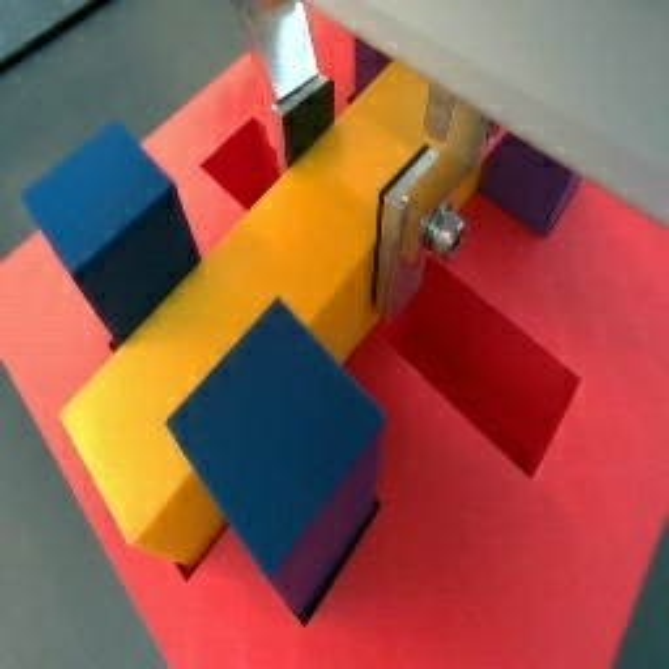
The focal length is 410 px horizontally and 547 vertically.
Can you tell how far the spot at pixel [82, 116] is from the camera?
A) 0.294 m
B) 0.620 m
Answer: A)
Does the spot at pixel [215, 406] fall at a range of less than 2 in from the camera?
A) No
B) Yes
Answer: A)
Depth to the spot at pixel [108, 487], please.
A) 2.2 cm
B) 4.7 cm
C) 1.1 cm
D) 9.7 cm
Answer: D)
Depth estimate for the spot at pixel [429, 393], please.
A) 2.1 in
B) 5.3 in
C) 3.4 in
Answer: B)
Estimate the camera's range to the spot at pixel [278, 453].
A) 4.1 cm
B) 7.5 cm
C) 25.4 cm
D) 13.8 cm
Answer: B)
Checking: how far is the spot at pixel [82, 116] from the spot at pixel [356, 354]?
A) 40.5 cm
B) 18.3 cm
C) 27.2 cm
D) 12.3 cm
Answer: C)
